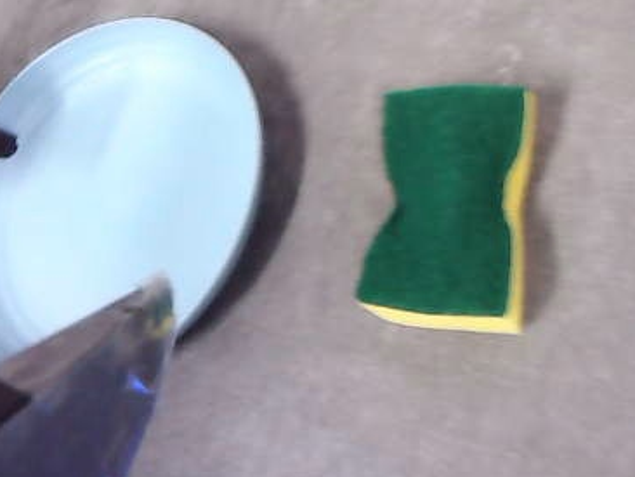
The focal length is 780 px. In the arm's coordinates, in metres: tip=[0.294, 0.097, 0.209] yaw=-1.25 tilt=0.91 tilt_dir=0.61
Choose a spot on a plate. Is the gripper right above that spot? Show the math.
Plate: pixel (125, 186)
Where the gripper would land: (591, 450)
Error right in the picture ≈ -0.236 m
Error up in the picture ≈ 0.142 m
Picture right, in the arm's axes = (cos(yaw), sin(yaw)) = (cos(-1.25), sin(-1.25)) = (0.315, -0.949)
Picture up, in the arm's axes = (-sin(yaw), cos(yaw)) = (0.949, 0.315)
Move = error right × picture right + error up × picture up = -0.236 × (0.315, -0.949) + 0.142 × (0.949, 0.315) = (0.060, 0.269) m
Target = tip + move = (0.294, 0.097) + (0.060, 0.269) = (0.354, 0.366) m
Distance to move = √(0.060² + 0.269²) = 0.276 m
Lined up (within 0.02 m)? 0.276 ≥ 0.02, so no
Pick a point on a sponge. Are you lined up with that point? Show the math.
Sponge: pixel (446, 257)
Where the gripper would land: (591, 450)
Error right in the picture ≈ -0.046 m
Error up in the picture ≈ 0.069 m
Picture right, in the arm's axes = (cos(yaw), sin(yaw)) = (cos(-1.25), sin(-1.25)) = (0.315, -0.949)
Picture up, in the arm's axes = (-sin(yaw), cos(yaw)) = (0.949, 0.315)
Move = error right × picture right + error up × picture up = -0.046 × (0.315, -0.949) + 0.069 × (0.949, 0.315) = (0.051, 0.065) m
Target = tip + move = (0.294, 0.097) + (0.051, 0.065) = (0.345, 0.162) m
Distance to move = √(0.051² + 0.065²) = 0.083 m
Lined up (within 0.02 m)? 0.083 ≥ 0.02, so no
